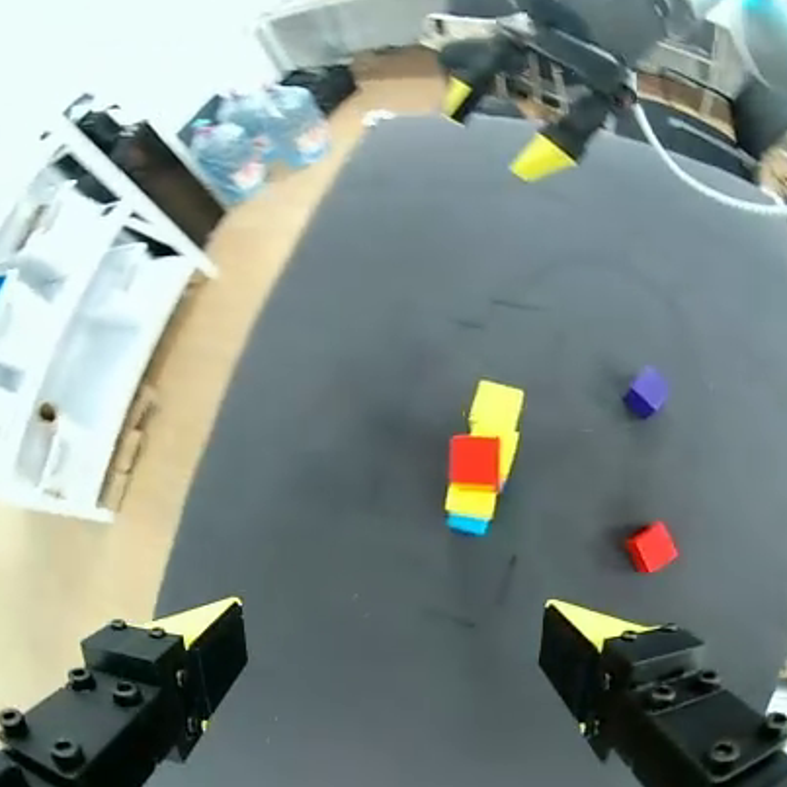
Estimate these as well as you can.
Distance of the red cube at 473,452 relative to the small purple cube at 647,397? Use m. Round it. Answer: 0.18
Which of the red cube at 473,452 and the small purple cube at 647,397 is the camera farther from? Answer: small purple cube
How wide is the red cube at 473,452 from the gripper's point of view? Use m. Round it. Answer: 0.03
